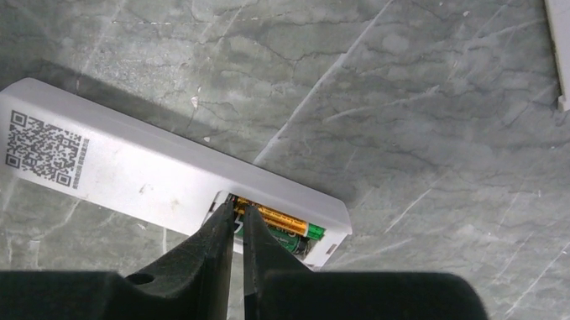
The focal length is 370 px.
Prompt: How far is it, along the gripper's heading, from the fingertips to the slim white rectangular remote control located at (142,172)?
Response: 7 mm or so.

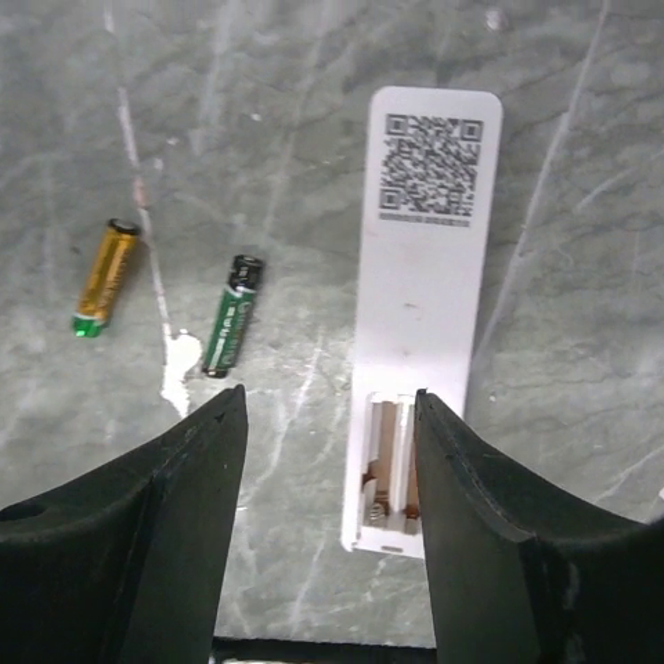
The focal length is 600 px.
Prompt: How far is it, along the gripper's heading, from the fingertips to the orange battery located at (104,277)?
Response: 61 mm or so.

